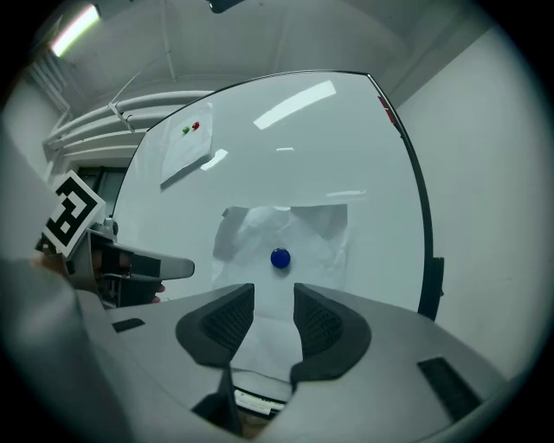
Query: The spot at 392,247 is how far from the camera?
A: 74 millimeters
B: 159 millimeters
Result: B
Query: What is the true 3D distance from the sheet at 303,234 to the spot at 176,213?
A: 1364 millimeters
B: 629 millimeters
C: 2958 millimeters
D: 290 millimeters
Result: D
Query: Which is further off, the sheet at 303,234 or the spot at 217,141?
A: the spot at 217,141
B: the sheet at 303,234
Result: A
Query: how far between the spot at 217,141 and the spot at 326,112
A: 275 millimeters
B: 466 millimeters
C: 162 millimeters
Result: A
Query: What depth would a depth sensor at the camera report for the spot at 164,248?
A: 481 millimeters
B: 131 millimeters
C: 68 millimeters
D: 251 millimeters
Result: D
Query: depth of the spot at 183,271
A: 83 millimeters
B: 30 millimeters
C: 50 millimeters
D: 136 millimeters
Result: D
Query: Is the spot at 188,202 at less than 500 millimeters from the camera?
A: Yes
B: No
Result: A
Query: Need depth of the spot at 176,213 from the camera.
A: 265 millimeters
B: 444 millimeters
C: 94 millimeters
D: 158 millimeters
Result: A
